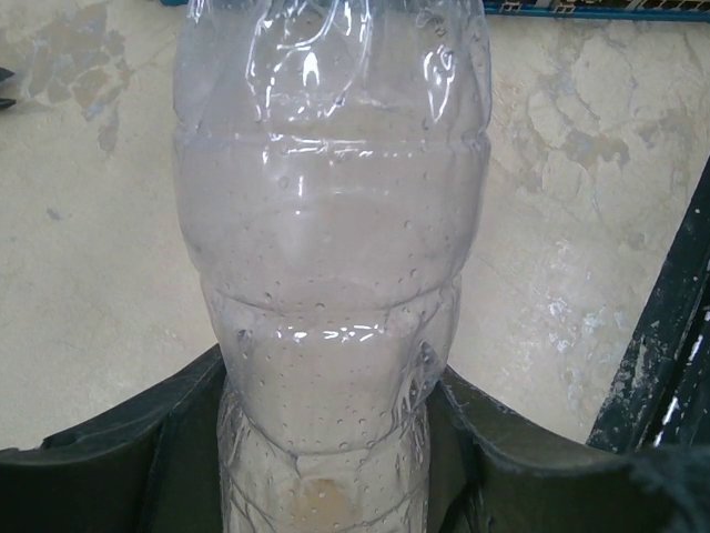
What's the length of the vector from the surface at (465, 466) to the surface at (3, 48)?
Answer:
41.0 cm
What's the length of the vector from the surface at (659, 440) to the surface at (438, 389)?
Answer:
27.8 cm
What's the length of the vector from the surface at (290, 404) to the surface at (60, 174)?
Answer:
29.5 cm
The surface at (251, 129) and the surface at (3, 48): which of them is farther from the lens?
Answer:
the surface at (3, 48)
